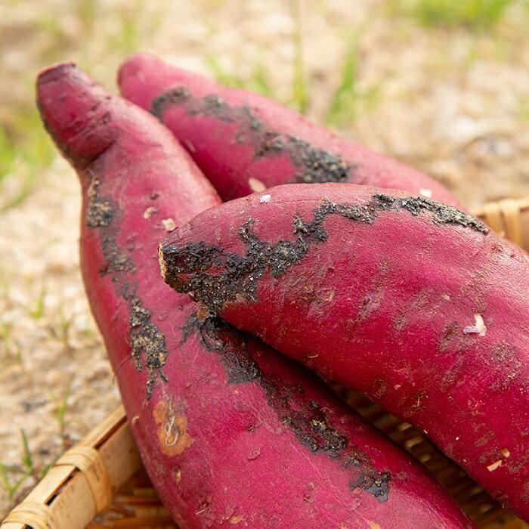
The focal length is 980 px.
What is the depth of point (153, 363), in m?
0.309
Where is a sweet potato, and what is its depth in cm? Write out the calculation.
Pixel: (207, 366)
Endpoints: (37, 83), (328, 525)
Size in pixels = √((328 − 37)² + (525 − 83)²) = 529 px
Physical size ≈ 16.5 cm
Distance = focal length × physical size ÷ size in pixels = 980 × 16.5 ÷ 529 = 30.6 cm
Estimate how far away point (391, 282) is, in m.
0.288
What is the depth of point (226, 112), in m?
0.367
